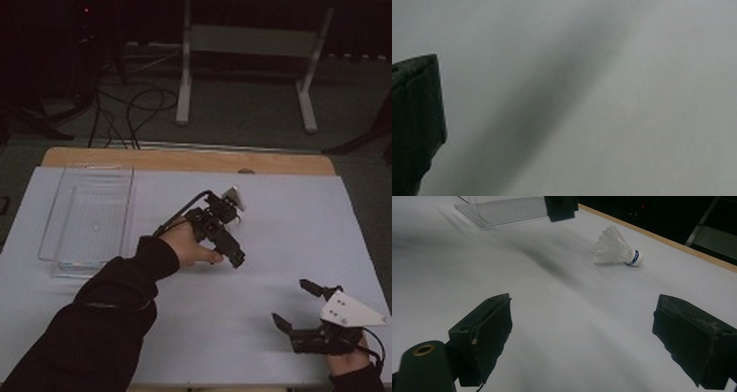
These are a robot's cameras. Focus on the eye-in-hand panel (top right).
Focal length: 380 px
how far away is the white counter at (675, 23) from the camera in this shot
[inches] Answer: The white counter at (675, 23) sits about 7.0 inches away.
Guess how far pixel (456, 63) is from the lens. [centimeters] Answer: 16.6 centimeters from the camera.
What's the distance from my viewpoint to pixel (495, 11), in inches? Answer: Depth: 6.5 inches.
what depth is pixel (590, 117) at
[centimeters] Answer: Roughly 17.8 centimeters.
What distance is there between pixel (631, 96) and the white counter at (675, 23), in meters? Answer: 0.042 meters or so.
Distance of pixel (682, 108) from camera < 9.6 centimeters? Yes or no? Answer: No.
